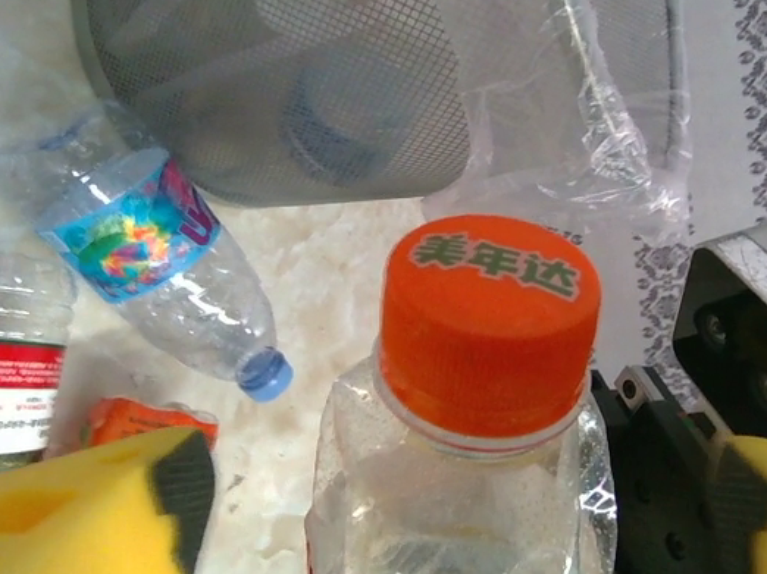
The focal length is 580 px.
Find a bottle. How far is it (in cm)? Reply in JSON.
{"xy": [106, 197], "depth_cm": 25.8}
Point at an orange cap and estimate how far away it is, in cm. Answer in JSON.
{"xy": [491, 300], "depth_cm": 7.0}
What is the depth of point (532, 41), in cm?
18.7
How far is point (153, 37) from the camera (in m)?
0.287
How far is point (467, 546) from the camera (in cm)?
8.0
